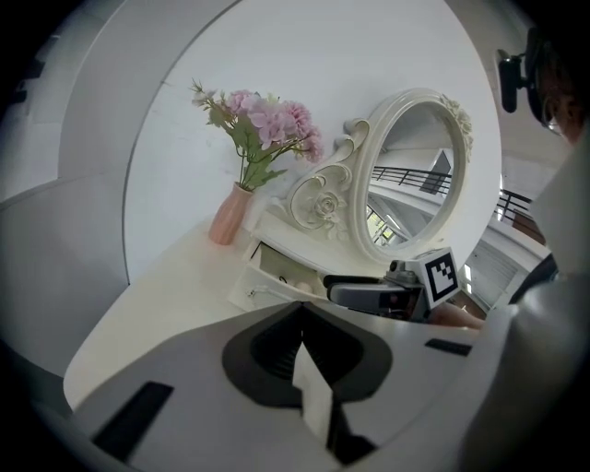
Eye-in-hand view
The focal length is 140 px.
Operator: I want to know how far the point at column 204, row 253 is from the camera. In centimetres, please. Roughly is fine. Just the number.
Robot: 23
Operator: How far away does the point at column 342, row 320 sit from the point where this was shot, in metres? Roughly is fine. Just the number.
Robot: 0.07
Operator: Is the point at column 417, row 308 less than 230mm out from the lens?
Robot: yes
